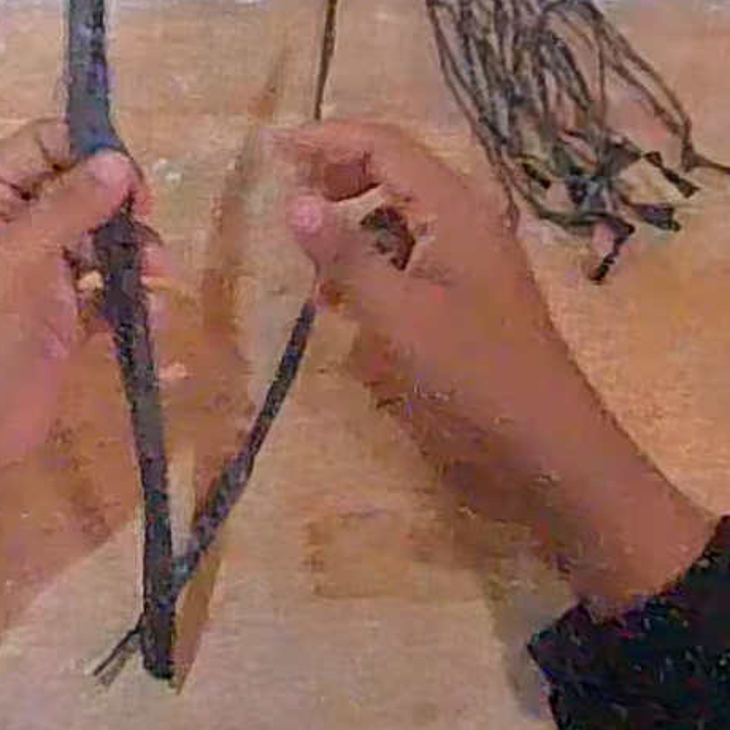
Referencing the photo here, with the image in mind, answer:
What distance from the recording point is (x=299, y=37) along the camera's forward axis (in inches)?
19.23

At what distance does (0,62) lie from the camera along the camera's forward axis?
0.467 m

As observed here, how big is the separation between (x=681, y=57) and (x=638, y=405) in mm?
176

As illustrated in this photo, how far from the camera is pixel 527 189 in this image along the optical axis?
47.2 cm

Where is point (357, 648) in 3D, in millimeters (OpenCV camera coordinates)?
(-4, 103, 404)

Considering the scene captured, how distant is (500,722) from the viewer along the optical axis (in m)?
0.404

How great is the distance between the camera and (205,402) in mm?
424

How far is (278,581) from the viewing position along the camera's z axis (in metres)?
0.408

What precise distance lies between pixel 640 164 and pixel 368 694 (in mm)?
247

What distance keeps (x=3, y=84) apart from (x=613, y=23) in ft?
0.923

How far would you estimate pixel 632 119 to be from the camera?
19.24 inches

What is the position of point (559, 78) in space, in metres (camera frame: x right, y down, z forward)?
(0.085, -0.127, 0.492)

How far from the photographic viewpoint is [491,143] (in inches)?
18.81

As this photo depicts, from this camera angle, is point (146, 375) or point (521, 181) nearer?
point (146, 375)

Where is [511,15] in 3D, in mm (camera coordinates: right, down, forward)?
(65, -158, 497)

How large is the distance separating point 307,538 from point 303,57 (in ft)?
0.708

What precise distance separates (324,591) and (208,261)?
0.142 m

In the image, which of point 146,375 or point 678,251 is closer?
point 146,375

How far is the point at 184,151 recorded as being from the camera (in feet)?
1.513

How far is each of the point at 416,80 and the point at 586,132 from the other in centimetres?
7.7
